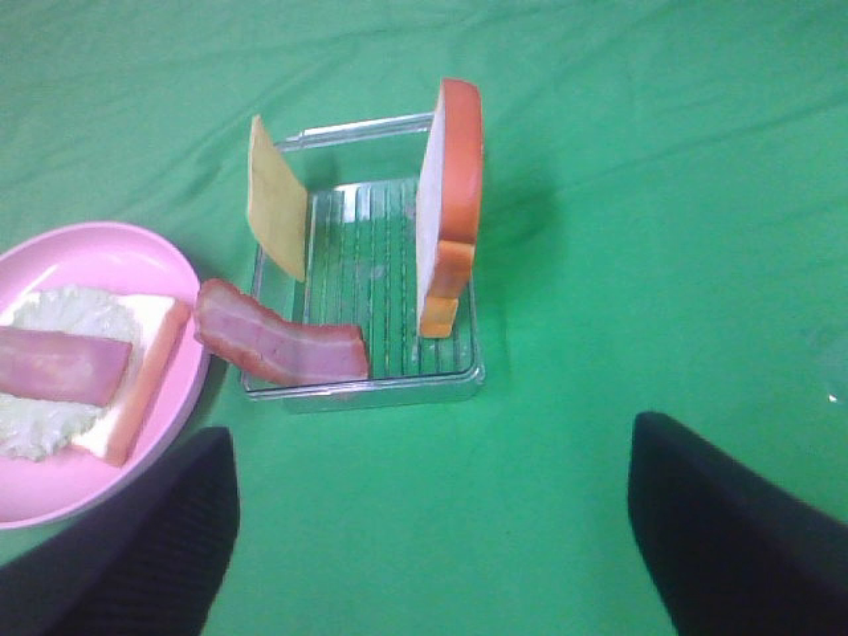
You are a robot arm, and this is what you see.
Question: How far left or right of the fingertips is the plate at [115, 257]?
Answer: Left by 21.2 centimeters

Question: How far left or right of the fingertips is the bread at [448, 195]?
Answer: Right by 1.6 centimeters

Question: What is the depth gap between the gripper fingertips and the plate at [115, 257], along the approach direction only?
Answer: Around 35.6 centimeters

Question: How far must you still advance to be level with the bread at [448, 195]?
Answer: Around 20.8 centimeters

